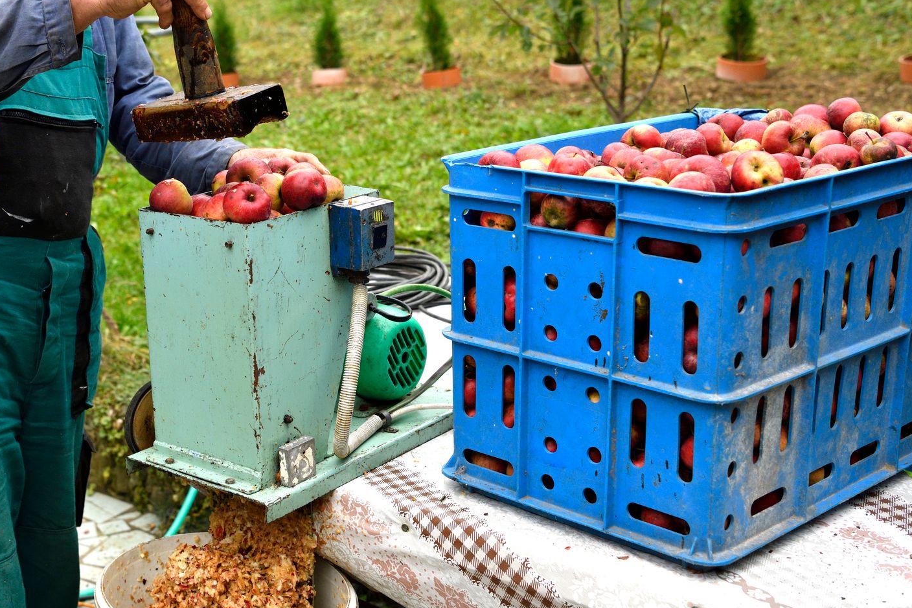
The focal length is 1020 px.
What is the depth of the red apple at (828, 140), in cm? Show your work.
Endpoints: (805, 153), (846, 137)
True span ≈ 8.7 cm
Span in the image = √((846 - 805)² + (153 - 137)²) = 44 px
Distance from the camera = focal length × true span / span in the image = 1020 × 8.7 / 44 = 201.7 cm
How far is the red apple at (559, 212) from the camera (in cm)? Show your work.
Endpoints: (540, 212), (579, 212)
True span ≈ 6.8 cm
Span in the image = 579 - 540 = 39 px
Distance from the camera = focal length × true span / span in the image = 1020 × 6.8 / 39 = 177.8 cm
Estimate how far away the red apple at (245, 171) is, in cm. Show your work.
Endpoints: (227, 171), (269, 168)
True span ≈ 9.0 cm
Span in the image = √((269 - 227)² + (171 - 168)²) = 42 px
Distance from the camera = focal length × true span / span in the image = 1020 × 9.0 / 42 = 218.6 cm
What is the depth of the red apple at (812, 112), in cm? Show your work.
Endpoints: (793, 113), (828, 118)
True span ≈ 7.9 cm
Span in the image = √((828 - 793)² + (118 - 113)²) = 35 px
Distance from the camera = focal length × true span / span in the image = 1020 × 7.9 / 35 = 230.2 cm
